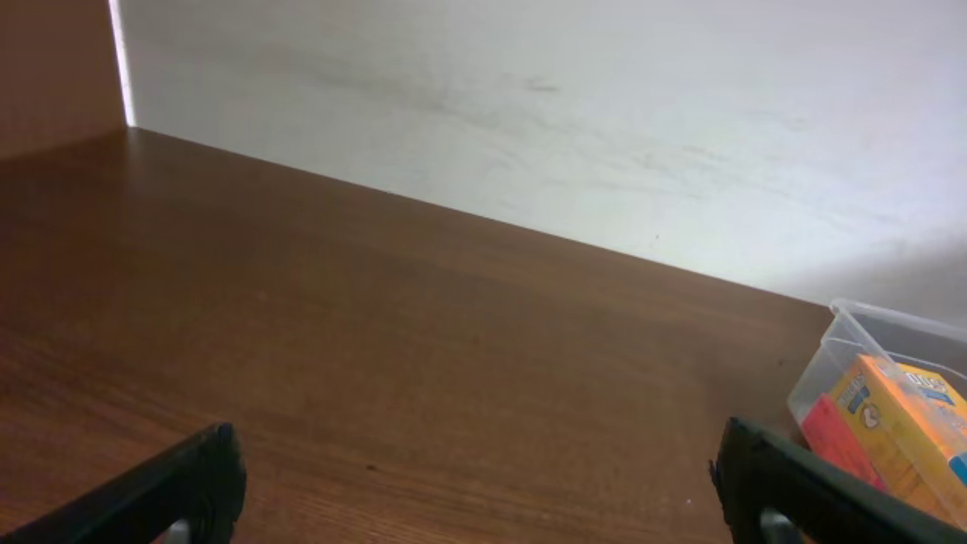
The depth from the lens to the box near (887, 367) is 32.7 centimeters.
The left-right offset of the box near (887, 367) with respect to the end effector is 27.1 centimeters to the right.
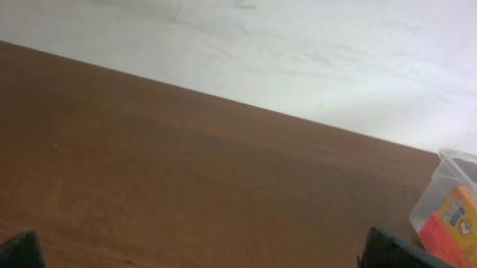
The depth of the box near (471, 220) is 32.7 centimeters.
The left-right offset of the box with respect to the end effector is 26.6 centimeters to the right.
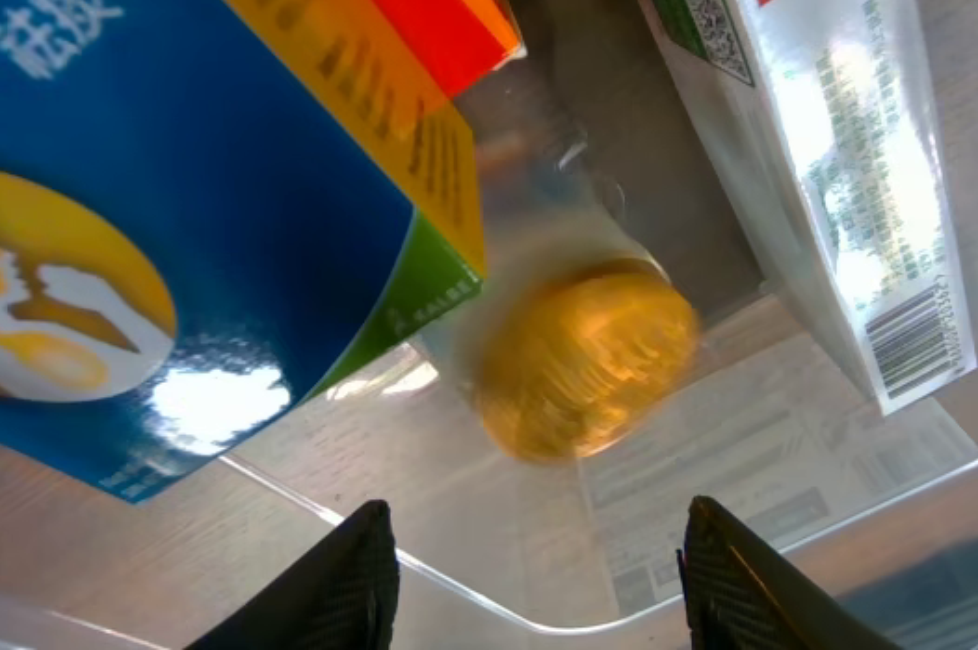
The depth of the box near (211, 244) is 5.4 centimeters.
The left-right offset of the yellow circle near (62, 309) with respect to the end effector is 4.4 centimeters to the left.
